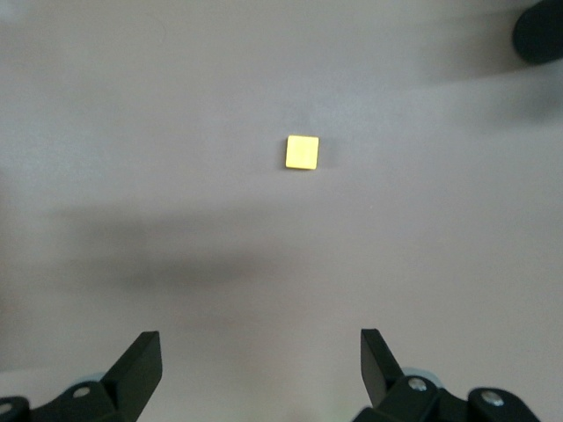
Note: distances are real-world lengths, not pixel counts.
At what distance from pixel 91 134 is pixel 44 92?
10.3cm

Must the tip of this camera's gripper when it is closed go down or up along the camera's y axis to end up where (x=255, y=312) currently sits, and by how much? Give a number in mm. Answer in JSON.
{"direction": "down", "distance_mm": 127}

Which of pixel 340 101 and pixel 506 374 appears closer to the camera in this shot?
pixel 340 101

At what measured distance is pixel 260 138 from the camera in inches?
23.14

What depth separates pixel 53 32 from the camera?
56.1cm

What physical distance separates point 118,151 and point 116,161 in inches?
0.68

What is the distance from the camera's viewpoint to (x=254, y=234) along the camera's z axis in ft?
2.010

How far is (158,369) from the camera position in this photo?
0.152 m

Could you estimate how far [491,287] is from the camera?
628mm

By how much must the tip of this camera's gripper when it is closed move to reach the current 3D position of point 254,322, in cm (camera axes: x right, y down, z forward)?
(-4.4, 14.6, 47.3)

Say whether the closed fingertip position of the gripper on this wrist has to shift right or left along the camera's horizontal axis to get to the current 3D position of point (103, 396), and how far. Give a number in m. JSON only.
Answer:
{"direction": "left", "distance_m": 0.045}

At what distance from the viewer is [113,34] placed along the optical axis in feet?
1.843

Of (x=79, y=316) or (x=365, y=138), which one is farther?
(x=79, y=316)

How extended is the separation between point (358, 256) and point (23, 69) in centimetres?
66.1

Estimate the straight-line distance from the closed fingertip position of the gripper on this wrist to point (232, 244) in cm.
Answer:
45.9

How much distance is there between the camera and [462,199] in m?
0.603

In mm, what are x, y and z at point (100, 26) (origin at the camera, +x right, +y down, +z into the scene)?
(-304, -309, 560)

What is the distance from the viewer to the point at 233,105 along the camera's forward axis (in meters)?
0.580

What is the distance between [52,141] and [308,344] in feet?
1.929

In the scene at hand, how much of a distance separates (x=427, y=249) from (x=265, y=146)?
345 millimetres

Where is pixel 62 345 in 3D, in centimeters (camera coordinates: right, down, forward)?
(-42.2, 25.4, 64.4)

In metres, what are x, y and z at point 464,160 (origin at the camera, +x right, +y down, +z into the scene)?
(0.318, -0.091, 0.593)

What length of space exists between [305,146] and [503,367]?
57.2 centimetres

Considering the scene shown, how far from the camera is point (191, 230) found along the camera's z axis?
0.612 meters

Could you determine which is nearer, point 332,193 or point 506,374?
point 332,193
